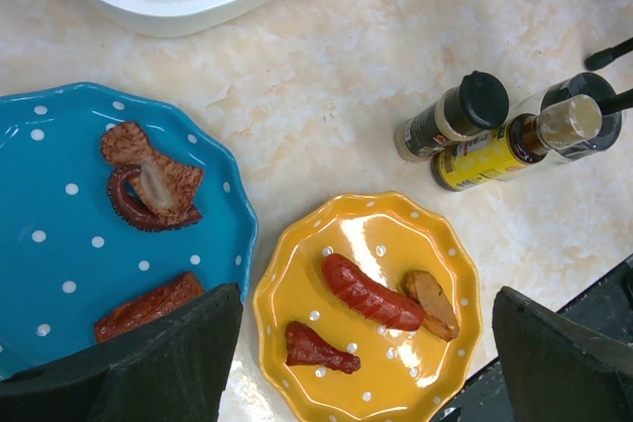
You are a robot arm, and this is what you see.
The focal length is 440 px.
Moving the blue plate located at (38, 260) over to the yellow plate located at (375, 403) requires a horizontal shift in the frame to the right.
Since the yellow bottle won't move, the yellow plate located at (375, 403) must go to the right in the image to meet it.
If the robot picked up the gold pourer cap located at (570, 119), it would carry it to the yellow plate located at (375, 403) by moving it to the left in the frame.
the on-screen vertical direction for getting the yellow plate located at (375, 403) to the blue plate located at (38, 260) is up
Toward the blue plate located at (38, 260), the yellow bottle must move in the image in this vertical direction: down.
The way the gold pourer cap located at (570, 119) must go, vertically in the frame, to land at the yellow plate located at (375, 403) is down.
